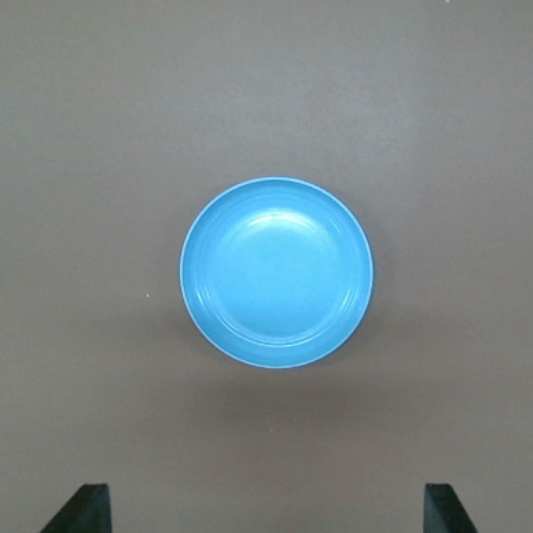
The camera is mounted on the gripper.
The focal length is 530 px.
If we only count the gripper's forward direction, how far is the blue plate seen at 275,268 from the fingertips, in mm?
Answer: It's 401 mm.
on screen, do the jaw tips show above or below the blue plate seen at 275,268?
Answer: In the frame, the jaw tips are below the blue plate seen at 275,268.
